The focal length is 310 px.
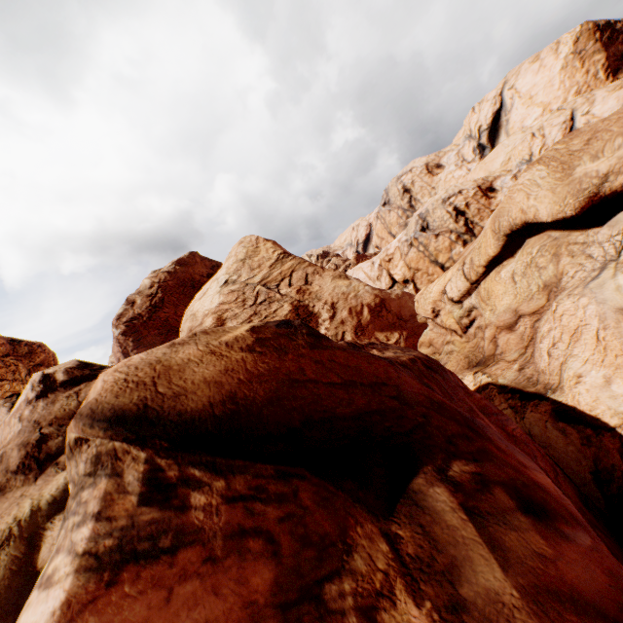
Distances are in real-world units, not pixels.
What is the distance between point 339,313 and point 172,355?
27692 mm

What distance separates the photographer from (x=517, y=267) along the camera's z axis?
1597 cm

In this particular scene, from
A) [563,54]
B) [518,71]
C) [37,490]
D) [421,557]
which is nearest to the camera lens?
[421,557]

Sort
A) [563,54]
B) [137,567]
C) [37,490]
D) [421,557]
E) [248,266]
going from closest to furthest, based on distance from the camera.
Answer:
[137,567]
[421,557]
[37,490]
[248,266]
[563,54]

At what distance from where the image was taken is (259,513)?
4.00 meters

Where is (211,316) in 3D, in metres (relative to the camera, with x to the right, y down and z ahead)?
(-10.53, 0.57, 32.88)

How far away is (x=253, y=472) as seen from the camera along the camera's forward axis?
429cm

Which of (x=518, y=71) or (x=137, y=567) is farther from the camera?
(x=518, y=71)

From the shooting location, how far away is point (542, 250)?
1462cm

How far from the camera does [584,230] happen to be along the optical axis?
44.6ft

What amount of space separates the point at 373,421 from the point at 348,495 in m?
1.37

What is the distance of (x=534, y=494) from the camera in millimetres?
4938

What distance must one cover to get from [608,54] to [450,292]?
7084cm

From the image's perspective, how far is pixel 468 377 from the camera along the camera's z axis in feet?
58.5

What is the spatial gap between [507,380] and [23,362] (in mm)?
36364

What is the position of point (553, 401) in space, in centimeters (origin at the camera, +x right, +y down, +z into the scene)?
(977, 364, 1259)

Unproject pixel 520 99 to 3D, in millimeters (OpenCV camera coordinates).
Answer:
(45456, -46091, 67812)

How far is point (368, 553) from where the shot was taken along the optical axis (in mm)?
3877

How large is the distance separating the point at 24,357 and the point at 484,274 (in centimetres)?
3713

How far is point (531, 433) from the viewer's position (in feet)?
43.6

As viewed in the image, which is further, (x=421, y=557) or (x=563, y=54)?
(x=563, y=54)

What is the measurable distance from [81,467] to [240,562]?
251 centimetres
